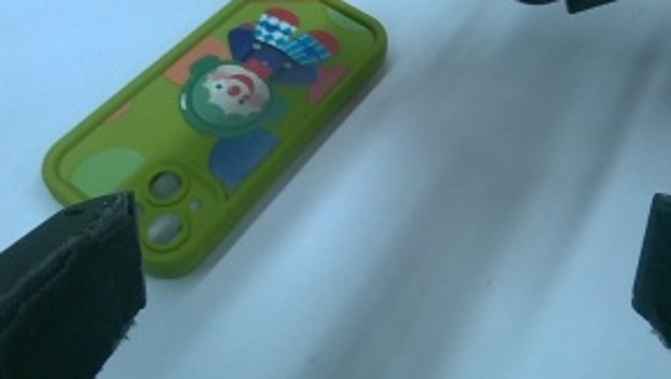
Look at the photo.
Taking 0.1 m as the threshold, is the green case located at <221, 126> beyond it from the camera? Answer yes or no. Yes.
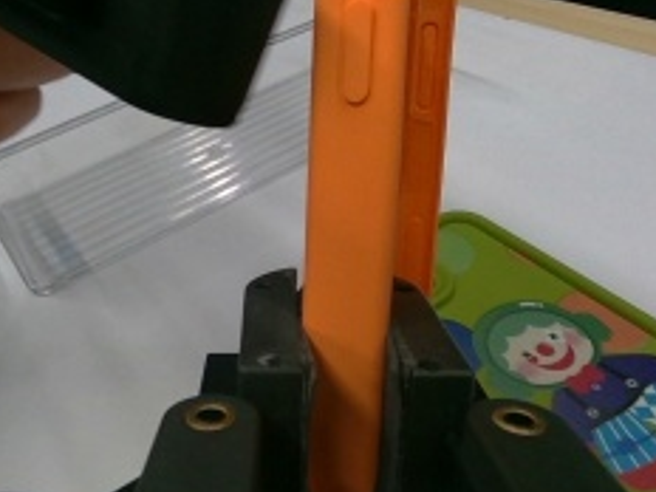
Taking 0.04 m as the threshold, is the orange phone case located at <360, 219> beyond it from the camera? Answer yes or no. Yes.
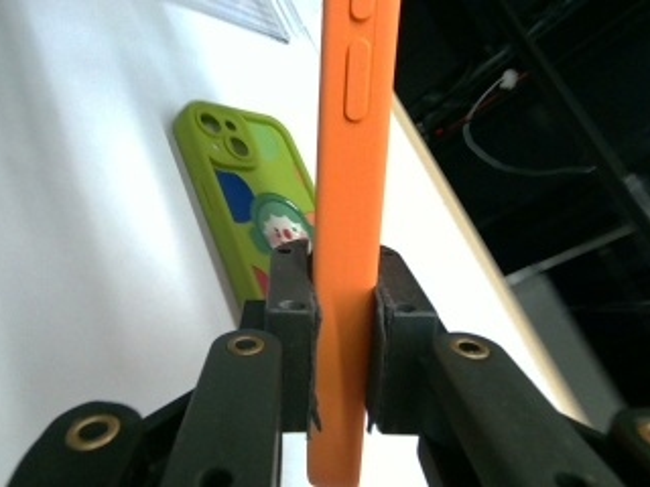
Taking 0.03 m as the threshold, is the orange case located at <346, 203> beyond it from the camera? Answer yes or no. Yes.
